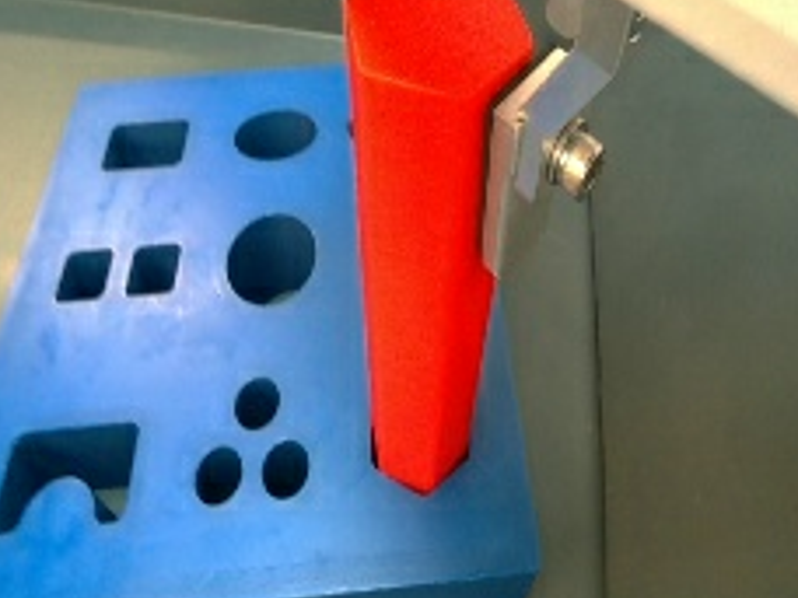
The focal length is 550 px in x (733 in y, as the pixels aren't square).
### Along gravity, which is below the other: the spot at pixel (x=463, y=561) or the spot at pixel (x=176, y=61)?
spot at pixel (x=176, y=61)

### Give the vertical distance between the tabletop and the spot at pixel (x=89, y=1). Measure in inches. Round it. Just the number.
0

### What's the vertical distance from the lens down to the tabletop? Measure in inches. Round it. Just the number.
10

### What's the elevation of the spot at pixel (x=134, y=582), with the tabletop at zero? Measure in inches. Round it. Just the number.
2

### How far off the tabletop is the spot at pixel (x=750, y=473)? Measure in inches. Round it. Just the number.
2

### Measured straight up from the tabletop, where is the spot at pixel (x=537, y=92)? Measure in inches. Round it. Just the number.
7

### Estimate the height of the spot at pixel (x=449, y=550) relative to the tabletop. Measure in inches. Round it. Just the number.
2

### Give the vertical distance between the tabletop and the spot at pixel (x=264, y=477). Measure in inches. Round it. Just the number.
2

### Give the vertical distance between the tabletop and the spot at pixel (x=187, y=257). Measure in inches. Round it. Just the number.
2

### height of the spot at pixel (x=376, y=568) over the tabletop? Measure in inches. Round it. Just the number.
2

